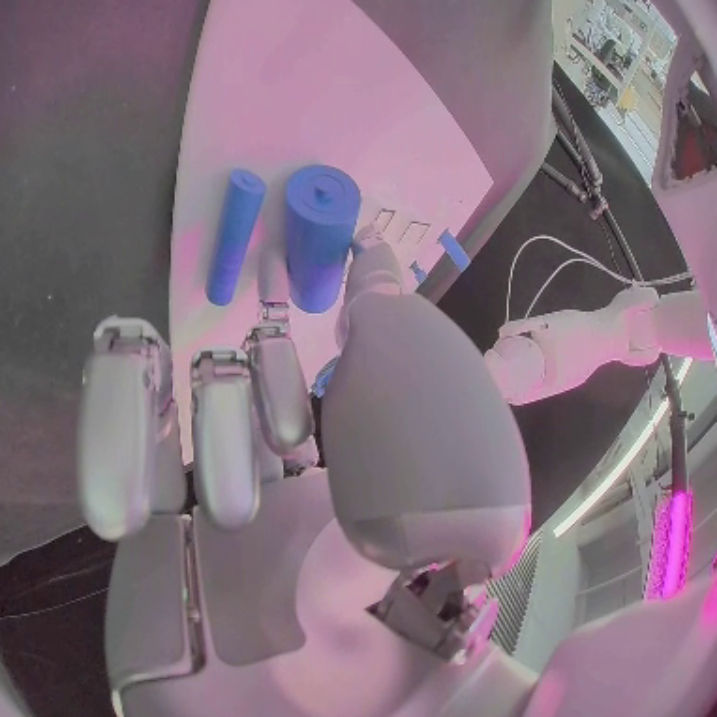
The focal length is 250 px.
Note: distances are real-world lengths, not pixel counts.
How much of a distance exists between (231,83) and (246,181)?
0.028m

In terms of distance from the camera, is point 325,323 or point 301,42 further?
point 325,323

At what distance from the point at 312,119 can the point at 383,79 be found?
4.0 centimetres

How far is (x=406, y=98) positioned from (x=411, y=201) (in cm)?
8.5

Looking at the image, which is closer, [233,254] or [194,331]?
[233,254]

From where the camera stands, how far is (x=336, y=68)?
0.071 m

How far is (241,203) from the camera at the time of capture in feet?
0.244

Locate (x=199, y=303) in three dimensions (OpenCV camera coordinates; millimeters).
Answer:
(-81, -22, 112)

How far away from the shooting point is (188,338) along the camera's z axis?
0.407 feet

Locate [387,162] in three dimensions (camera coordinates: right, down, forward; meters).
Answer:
(0.020, -0.092, 0.133)

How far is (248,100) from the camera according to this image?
60 millimetres

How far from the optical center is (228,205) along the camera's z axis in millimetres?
75

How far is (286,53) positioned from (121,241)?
0.080m

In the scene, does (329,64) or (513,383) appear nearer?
(329,64)

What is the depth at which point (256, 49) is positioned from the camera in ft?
0.161

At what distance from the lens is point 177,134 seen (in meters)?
0.054

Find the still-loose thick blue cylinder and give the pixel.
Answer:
(320, 237)

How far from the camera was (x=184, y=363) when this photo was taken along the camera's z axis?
0.447ft
